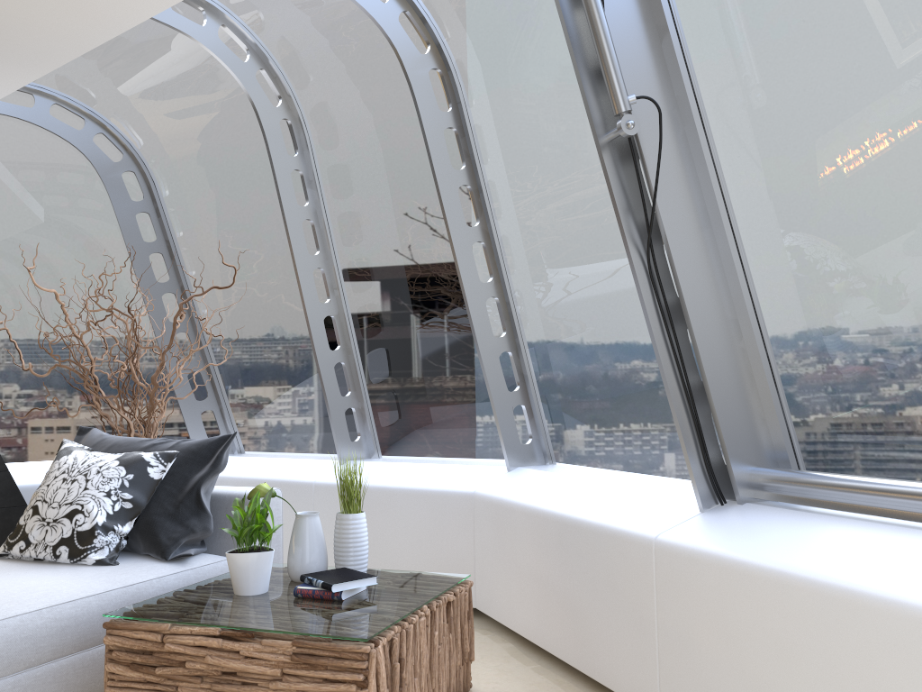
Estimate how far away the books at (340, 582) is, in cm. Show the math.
Edge pixels: (293, 589), (377, 580)
Actual span ~ 29.3 cm
Apparent span = sqrt((377 - 293)**2 + (589 - 580)**2) = 84 px
Focal length ~ 800 px
Distance from the camera = focal length * actual span / apparent span = 800 * 29.3 / 84 = 279.0 cm
